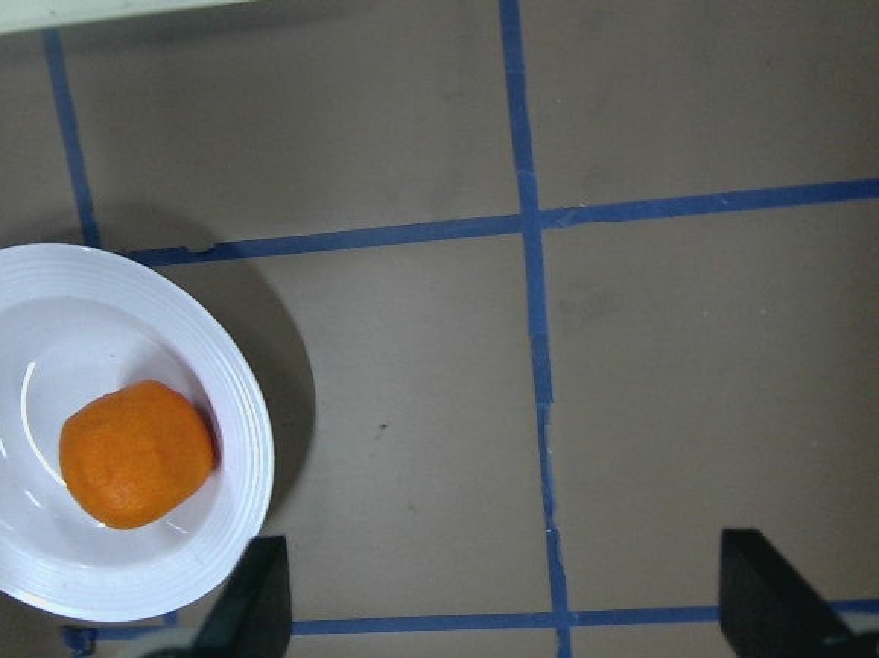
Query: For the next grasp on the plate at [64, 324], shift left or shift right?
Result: left
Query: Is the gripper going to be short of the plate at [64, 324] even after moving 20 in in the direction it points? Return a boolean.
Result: false
